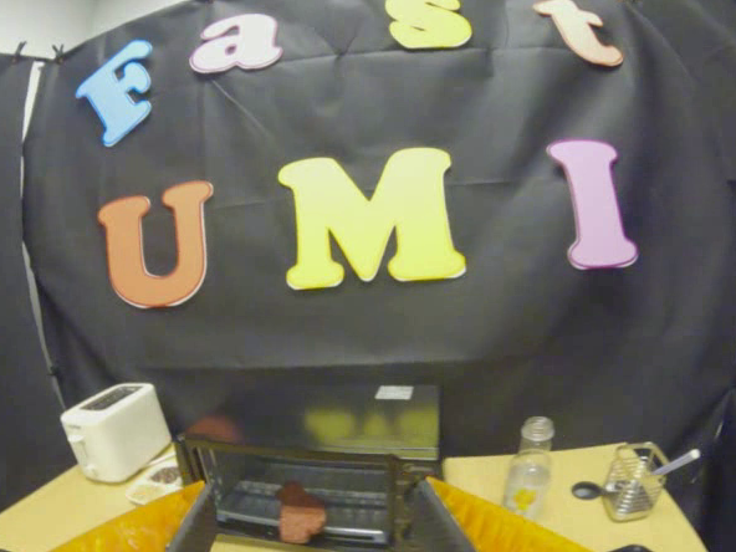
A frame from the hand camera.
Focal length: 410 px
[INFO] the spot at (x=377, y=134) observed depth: 799 millimeters
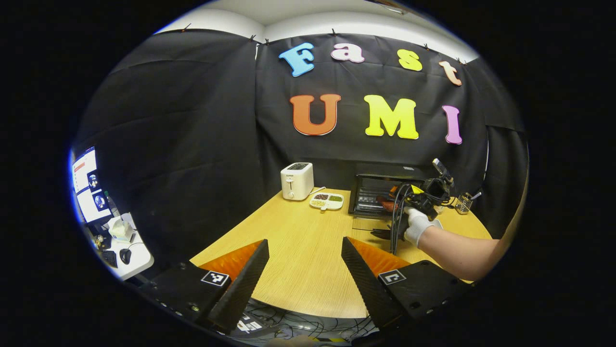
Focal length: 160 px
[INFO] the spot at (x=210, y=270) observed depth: 72 millimeters
